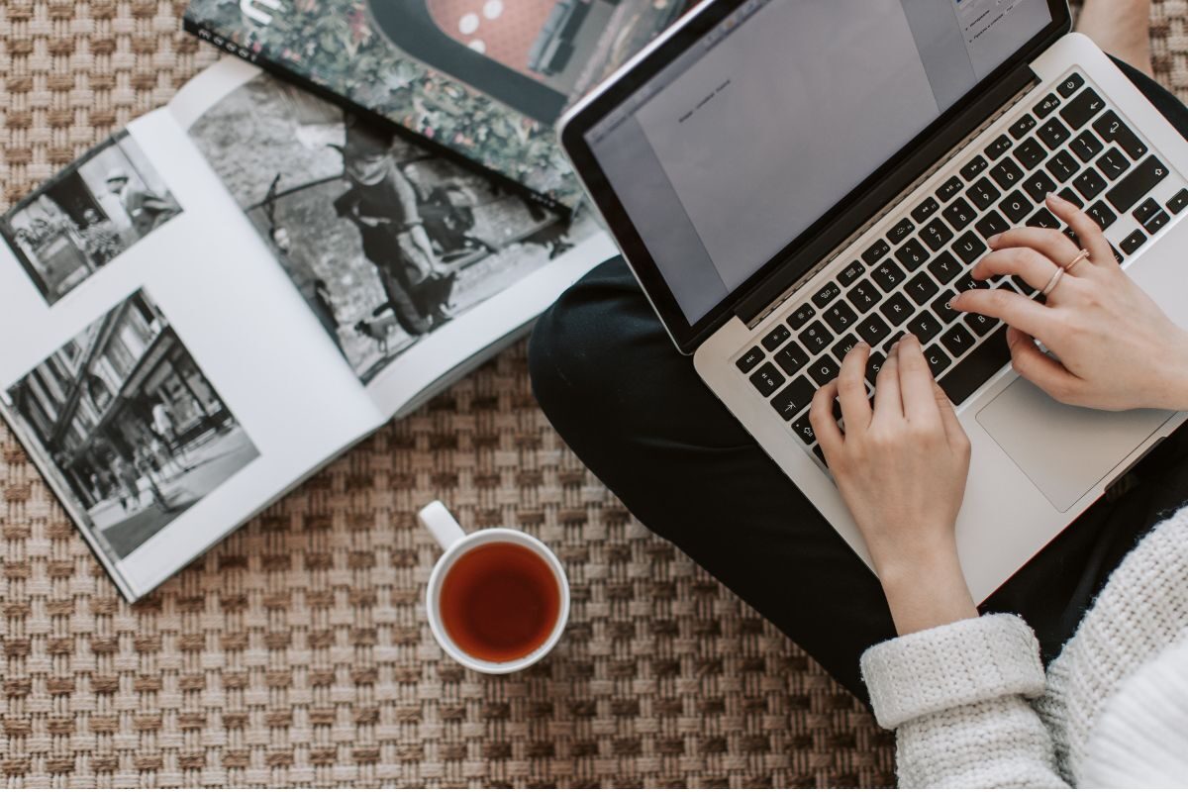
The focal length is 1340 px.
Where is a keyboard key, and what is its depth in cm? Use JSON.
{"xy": [976, 368], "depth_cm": 83.4}
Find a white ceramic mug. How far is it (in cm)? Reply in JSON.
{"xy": [459, 548], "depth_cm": 92.7}
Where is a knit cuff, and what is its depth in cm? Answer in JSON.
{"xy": [952, 668], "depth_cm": 79.3}
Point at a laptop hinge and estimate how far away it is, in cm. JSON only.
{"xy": [884, 197], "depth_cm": 83.3}
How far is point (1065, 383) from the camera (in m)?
0.80
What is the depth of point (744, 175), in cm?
77.3
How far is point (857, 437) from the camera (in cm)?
80.5
